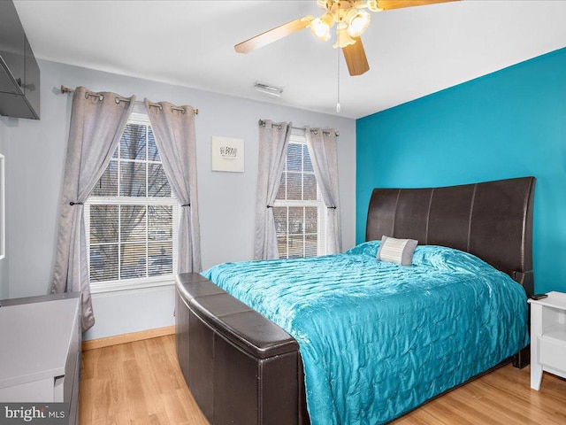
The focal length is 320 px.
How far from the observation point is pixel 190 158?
133 inches

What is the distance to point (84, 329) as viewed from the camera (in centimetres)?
283

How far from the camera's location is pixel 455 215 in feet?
10.5

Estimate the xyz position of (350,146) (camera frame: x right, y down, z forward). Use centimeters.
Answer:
(101, -98, 472)

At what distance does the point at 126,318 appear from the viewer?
3.16m

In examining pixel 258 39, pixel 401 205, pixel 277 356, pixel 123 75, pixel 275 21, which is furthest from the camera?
pixel 401 205

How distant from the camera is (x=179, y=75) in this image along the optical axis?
10.4 ft

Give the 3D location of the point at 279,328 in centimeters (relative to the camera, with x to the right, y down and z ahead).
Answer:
(-2, 58, 158)

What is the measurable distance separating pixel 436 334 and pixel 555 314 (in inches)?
43.9

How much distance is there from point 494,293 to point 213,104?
3254 mm

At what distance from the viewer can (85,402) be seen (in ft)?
6.96

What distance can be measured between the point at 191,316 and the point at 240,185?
1.98 metres

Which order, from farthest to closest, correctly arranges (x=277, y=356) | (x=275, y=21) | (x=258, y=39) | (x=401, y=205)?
(x=401, y=205)
(x=275, y=21)
(x=258, y=39)
(x=277, y=356)

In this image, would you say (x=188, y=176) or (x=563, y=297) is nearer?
(x=563, y=297)

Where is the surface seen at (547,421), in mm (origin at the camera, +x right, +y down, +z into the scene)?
(1584, 1246, 1897)

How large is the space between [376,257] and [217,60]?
250 centimetres

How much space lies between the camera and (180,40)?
2.50m

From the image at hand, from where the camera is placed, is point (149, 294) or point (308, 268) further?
point (149, 294)

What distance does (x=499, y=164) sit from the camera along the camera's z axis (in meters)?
3.05

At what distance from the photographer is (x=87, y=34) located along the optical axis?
7.88 feet

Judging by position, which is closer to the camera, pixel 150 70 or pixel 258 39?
pixel 258 39

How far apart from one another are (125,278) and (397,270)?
2639 millimetres

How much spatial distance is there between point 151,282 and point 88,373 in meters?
0.99
